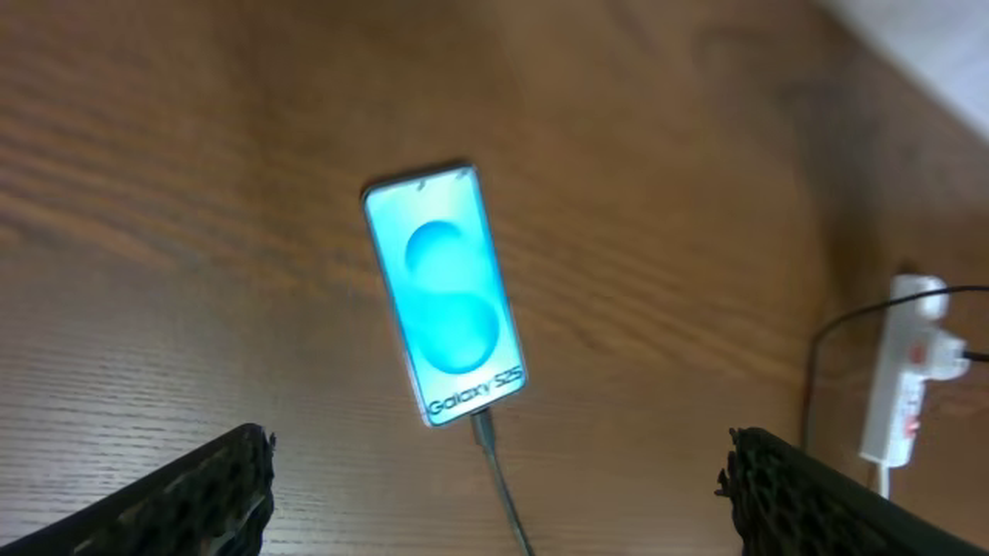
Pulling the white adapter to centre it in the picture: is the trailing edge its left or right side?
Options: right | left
right
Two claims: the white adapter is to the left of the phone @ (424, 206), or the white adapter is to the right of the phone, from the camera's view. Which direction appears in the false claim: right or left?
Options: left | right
left
